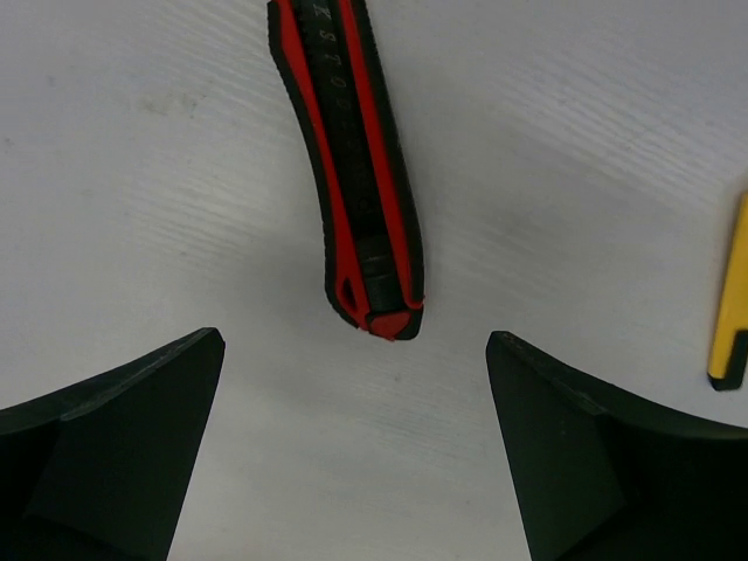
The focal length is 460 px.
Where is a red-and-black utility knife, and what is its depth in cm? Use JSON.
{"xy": [357, 175], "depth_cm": 15.8}
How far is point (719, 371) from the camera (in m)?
0.20
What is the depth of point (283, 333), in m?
0.21
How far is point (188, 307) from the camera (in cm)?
20.5
